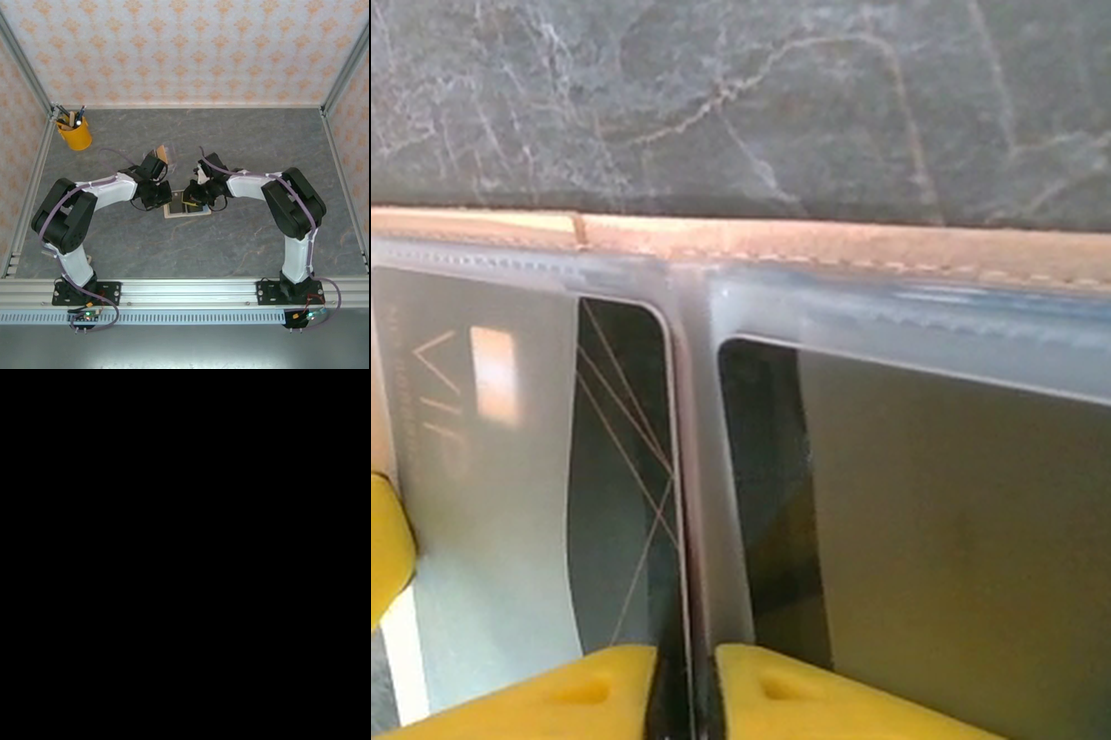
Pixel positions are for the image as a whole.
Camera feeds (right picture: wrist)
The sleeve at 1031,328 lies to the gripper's right.
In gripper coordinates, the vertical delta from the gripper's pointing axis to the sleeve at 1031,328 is 4.8 cm up.
